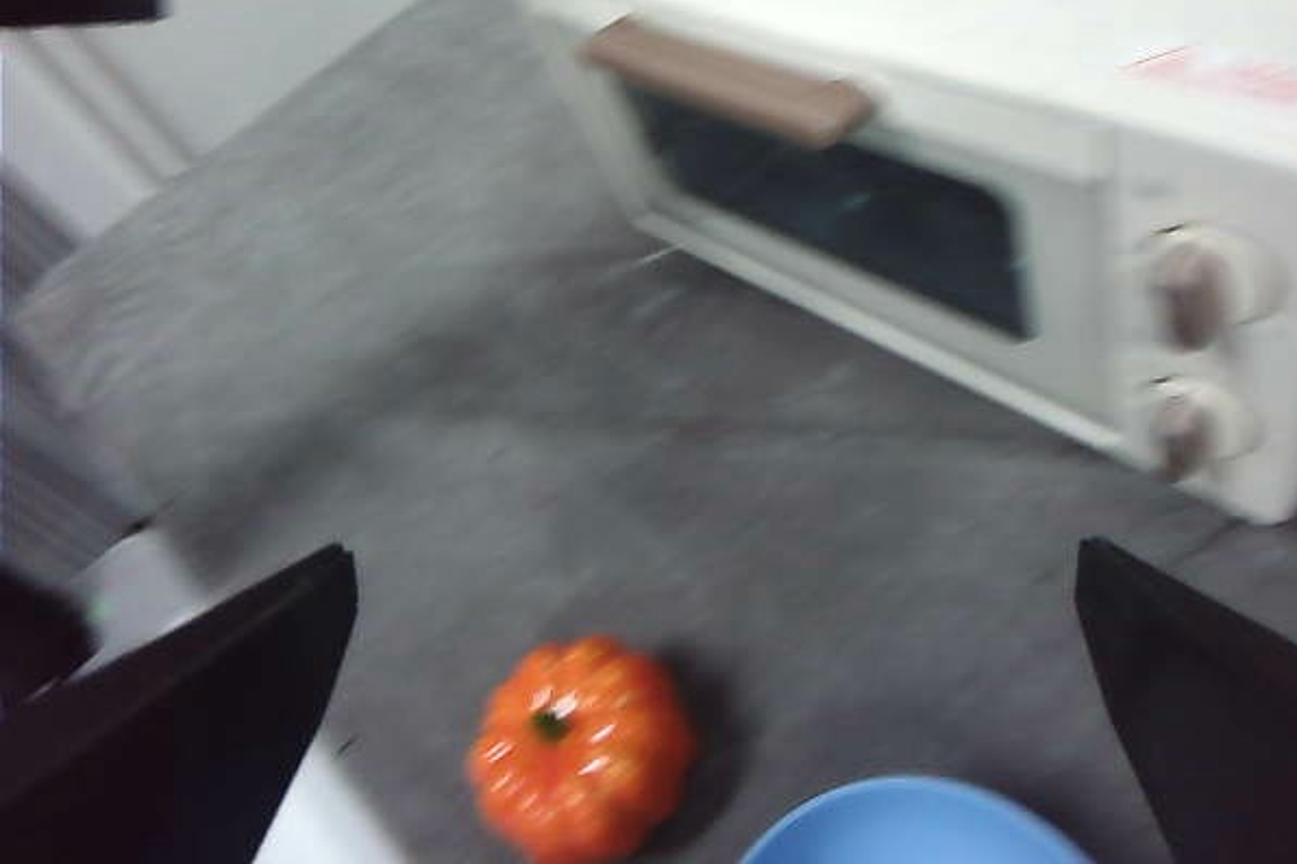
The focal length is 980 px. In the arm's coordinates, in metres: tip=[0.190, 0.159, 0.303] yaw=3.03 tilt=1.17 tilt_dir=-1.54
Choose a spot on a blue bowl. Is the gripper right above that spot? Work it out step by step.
Blue bowl: at (886, 819)
Spot straight below the gripper: below the image
Offset right in the image ~ -0.020 m
Offset up in the image ~ 0.050 m
Image right, in the arm's axes = (cos(yaw), sin(yaw)) = (cos(3.03), sin(3.03)) = (-0.994, 0.111)
Image up, in the arm's axes = (-sin(yaw), cos(yaw)) = (-0.111, -0.994)
Move = offset right * image right + offset up * image up = -0.020 * (-0.994, 0.111) + 0.050 * (-0.111, -0.994) = (0.014, -0.052) m
New position = tip + move = (0.190, 0.159) + (0.014, -0.052) = (0.204, 0.107) m
Distance to move = sqrt(0.014**2 + (-0.052)**2) = 0.054 m
Lined up (within 0.02 m)? 0.054 >= 0.02, so no
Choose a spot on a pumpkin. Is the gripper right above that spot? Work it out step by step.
Pumpkin: at (582, 754)
Spot straight below the gripper: below the image
Offset right in the image ~ -0.127 m
Offset up in the image ~ 0.079 m
Image right, in the arm's axes = (cos(yaw), sin(yaw)) = (cos(3.03), sin(3.03)) = (-0.994, 0.111)
Image up, in the arm's axes = (-sin(yaw), cos(yaw)) = (-0.111, -0.994)
Move = offset right * image right + offset up * image up = -0.127 * (-0.994, 0.111) + 0.079 * (-0.111, -0.994) = (0.117, -0.093) m
New position = tip + move = (0.190, 0.159) + (0.117, -0.093) = (0.307, 0.066) m
Distance to move = sqrt(0.117**2 + (-0.093)**2) = 0.149 m
Lined up (within 0.02 m)? 0.149 >= 0.02, so no
